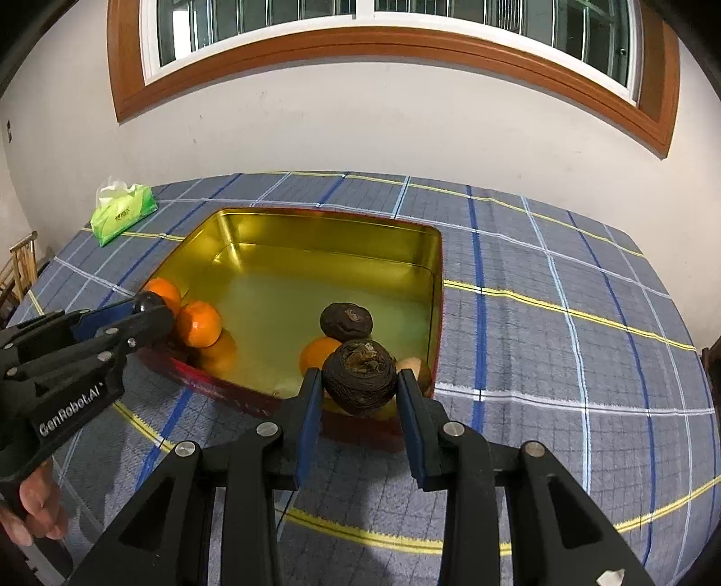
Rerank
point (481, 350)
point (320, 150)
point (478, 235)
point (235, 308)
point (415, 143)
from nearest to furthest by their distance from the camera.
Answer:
point (481, 350), point (235, 308), point (478, 235), point (415, 143), point (320, 150)

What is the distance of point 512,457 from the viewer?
6.4cm

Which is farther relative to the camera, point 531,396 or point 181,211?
point 181,211

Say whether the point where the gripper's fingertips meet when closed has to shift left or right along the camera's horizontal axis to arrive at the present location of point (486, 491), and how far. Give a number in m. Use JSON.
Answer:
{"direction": "right", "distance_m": 0.029}

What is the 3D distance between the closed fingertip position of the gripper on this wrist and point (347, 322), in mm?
65

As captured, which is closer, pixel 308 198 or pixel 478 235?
pixel 478 235

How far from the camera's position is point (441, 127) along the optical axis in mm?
452

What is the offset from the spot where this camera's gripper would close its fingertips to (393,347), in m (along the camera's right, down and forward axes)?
(0.026, -0.005, 0.079)

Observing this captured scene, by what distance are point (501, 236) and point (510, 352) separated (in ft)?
0.60

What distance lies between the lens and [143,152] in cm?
57.1

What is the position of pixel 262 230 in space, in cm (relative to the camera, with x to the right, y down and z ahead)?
(-10.2, -8.0, 27.7)

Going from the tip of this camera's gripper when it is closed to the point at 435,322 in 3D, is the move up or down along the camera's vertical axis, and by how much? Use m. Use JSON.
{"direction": "up", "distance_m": 0.025}

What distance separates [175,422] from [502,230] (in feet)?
1.35

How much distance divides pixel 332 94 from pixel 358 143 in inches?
4.91

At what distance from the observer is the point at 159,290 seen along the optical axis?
16.3 centimetres

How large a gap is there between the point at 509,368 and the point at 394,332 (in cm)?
9.8

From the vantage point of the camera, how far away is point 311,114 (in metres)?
0.48

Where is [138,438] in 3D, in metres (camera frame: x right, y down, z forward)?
(-0.169, 0.103, 0.144)

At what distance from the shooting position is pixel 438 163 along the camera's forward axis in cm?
51.0

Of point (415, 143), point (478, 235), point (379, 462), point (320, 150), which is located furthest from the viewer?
point (320, 150)

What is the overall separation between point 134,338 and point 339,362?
4.22 inches

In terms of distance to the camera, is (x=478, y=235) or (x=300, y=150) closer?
(x=478, y=235)

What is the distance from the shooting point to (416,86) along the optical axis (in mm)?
401

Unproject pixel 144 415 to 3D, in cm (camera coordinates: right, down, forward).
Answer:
(-16.8, 8.7, 15.8)

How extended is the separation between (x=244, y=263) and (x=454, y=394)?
0.773 ft

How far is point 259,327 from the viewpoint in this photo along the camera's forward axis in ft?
0.72

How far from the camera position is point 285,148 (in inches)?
21.41
